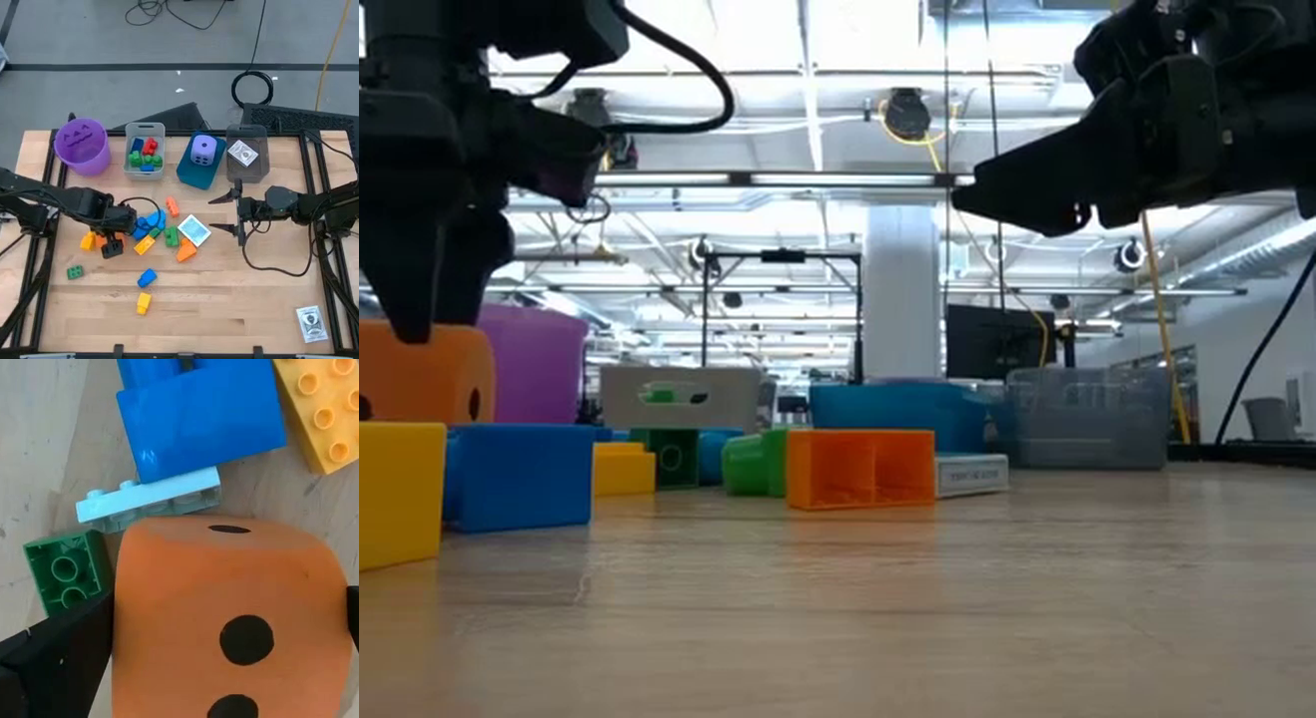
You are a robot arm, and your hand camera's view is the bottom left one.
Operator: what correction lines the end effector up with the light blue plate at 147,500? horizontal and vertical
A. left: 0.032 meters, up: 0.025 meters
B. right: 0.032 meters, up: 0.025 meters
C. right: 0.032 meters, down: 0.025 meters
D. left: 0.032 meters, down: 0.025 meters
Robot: A
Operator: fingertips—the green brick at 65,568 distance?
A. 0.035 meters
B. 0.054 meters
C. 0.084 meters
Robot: C
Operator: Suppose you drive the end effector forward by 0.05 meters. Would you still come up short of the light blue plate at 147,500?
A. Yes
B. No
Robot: B
